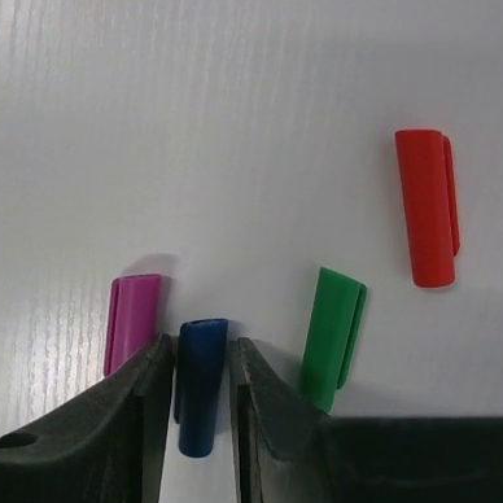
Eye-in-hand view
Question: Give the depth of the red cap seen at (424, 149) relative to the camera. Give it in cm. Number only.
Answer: 12.8

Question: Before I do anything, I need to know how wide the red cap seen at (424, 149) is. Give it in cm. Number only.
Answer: 1.4

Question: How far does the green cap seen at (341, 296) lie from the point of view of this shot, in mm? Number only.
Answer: 137

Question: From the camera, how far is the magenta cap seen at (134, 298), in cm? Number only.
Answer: 14.0

